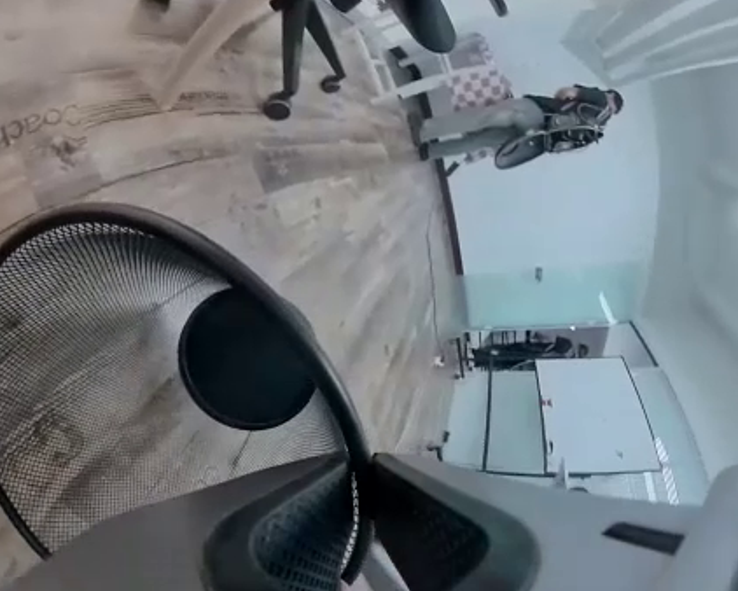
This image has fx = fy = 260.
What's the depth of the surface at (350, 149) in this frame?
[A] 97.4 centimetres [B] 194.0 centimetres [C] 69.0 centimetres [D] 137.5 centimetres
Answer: [A] 97.4 centimetres
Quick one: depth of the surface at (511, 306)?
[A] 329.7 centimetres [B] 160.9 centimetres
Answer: [A] 329.7 centimetres
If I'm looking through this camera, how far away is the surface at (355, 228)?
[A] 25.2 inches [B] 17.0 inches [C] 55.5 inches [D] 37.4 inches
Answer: [D] 37.4 inches
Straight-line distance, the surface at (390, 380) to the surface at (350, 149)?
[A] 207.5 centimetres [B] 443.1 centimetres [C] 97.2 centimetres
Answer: [C] 97.2 centimetres
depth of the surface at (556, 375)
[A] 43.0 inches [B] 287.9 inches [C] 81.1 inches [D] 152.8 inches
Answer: [C] 81.1 inches
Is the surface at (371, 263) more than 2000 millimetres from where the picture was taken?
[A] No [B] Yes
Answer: [A] No
